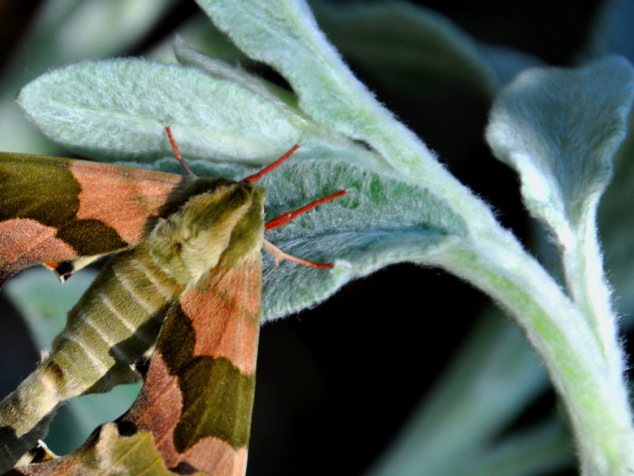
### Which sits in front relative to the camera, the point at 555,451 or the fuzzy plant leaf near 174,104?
the fuzzy plant leaf near 174,104

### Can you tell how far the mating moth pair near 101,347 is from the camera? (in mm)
~124 mm

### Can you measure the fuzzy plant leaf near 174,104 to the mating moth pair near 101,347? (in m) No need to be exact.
~0.02 m

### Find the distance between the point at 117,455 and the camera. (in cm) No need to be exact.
~12 cm

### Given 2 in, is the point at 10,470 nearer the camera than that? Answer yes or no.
no

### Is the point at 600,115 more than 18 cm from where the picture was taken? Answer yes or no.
no

